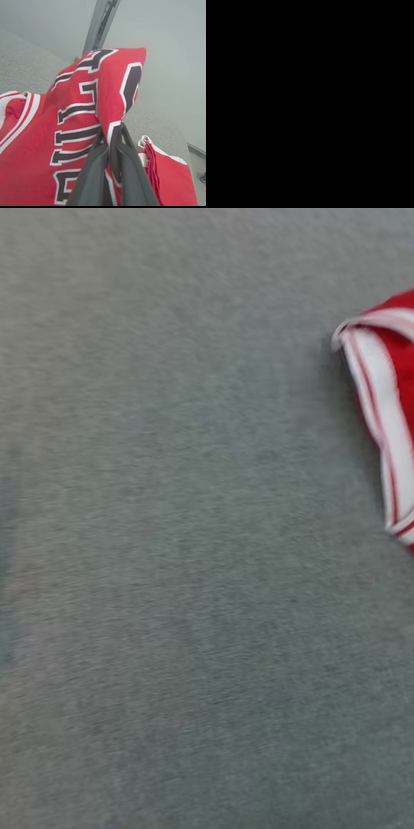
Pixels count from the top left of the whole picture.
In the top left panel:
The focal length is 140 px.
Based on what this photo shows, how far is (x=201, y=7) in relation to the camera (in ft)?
1.405

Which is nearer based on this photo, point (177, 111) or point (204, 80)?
point (204, 80)

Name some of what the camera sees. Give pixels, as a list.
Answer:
- garment [42,137]

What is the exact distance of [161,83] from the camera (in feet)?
1.965

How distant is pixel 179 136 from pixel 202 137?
1.431 ft

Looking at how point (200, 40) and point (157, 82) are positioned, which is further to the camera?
point (157, 82)

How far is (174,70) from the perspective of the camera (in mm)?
554

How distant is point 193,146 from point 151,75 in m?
0.499

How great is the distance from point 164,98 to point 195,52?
21.9cm

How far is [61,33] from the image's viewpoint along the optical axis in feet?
1.960

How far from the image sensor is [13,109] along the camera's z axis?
0.242 meters

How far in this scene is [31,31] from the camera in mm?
621

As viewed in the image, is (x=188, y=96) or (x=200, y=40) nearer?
(x=200, y=40)

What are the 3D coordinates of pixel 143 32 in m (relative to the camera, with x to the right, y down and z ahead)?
(0.147, -0.254, 0.519)

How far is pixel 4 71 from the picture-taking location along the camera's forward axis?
0.982 ft

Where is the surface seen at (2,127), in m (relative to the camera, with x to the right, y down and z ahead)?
(-0.158, 0.039, 0.224)

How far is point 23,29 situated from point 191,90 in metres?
0.755

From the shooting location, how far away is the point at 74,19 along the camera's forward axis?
21.82 inches
